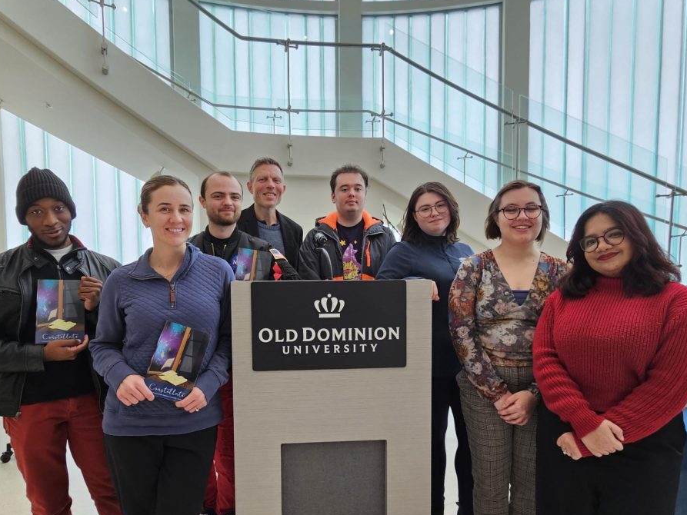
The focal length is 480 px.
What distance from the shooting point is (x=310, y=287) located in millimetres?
1493

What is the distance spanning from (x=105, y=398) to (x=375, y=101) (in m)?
4.34

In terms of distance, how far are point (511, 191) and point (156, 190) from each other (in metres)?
1.23

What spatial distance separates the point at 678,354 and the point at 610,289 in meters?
0.25

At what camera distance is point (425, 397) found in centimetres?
155

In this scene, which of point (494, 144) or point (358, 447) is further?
point (494, 144)

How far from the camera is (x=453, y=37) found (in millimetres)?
7568

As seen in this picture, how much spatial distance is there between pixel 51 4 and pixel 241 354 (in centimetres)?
376

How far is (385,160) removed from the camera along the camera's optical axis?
16.9 feet

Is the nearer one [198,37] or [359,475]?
[359,475]

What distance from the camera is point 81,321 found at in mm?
1667

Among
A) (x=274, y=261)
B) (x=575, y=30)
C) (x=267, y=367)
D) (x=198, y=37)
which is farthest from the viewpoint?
(x=575, y=30)

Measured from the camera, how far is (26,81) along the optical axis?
3900 millimetres

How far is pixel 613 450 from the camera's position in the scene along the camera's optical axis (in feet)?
4.21

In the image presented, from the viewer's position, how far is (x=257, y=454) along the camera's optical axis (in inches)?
57.8

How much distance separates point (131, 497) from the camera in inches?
54.8

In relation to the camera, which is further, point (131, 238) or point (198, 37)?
point (131, 238)

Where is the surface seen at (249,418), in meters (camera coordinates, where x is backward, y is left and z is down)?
(-1.47, 0.30, 0.51)

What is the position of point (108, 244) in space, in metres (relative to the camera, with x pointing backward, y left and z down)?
(-7.11, 3.56, -0.19)

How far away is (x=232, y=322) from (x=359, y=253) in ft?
3.50

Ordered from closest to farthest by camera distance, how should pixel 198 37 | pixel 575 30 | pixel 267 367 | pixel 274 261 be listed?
pixel 267 367 → pixel 274 261 → pixel 198 37 → pixel 575 30

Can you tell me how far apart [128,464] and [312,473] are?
573 mm

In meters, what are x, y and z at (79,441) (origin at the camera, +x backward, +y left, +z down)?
(-1.72, 1.00, 0.70)
